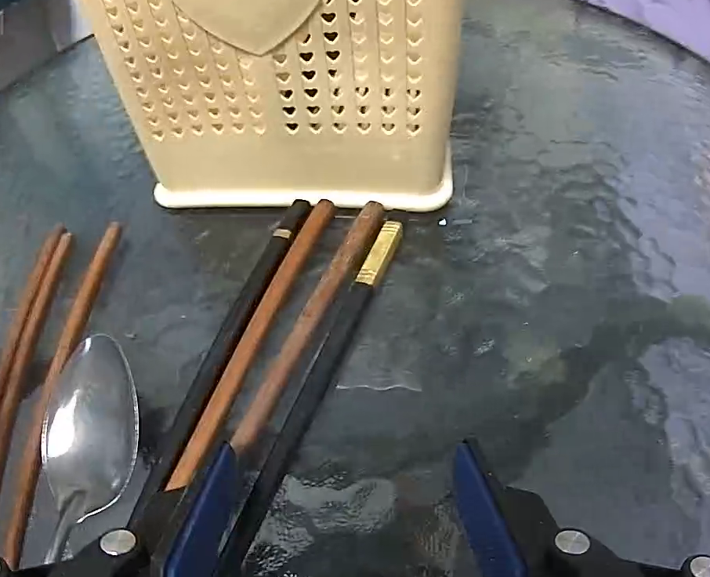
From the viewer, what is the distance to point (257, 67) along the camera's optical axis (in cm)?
15.4

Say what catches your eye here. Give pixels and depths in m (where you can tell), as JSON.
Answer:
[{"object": "steel spoon", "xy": [92, 422], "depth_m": 0.117}, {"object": "round glass table", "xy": [656, 208]}, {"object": "cream perforated utensil holder", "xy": [264, 30], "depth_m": 0.141}]

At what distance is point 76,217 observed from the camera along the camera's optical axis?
0.705ft

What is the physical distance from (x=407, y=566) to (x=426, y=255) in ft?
0.365

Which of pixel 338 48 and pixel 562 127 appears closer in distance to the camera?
pixel 338 48

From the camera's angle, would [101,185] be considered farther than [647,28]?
No

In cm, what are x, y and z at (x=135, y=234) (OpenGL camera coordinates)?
(-9.8, 2.5, -20.0)

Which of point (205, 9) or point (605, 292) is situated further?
point (605, 292)

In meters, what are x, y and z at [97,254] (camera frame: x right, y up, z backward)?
(-0.108, 0.016, -0.182)

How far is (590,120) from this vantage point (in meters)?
0.250

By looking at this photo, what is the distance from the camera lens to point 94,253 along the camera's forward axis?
19.5 centimetres

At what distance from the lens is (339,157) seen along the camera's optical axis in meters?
0.183

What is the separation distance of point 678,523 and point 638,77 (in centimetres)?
32.7

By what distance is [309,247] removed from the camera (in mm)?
178

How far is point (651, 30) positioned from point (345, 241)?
465mm

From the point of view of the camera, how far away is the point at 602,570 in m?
0.064

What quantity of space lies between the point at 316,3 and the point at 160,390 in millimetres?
135

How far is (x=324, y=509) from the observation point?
4.81 inches
